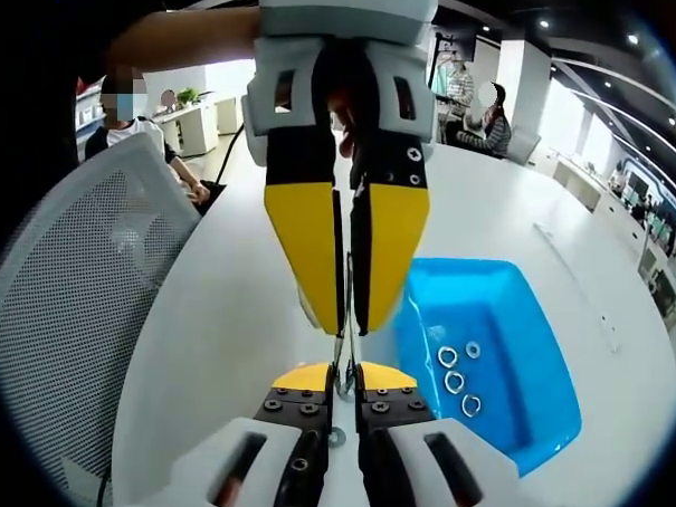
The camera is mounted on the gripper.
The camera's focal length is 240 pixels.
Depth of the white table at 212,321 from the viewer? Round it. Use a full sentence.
Along the camera's viewing axis, the white table at 212,321 is 18 centimeters out.

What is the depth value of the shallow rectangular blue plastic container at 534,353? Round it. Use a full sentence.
Relative to the camera, the shallow rectangular blue plastic container at 534,353 sits at a depth of 13 centimeters.

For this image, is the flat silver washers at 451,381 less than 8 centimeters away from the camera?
no

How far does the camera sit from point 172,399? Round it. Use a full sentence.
In camera coordinates, point 172,399 has a depth of 12 centimeters.

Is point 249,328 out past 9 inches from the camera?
no

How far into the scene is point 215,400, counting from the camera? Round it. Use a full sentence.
The estimated depth of point 215,400 from the camera is 13 centimeters.

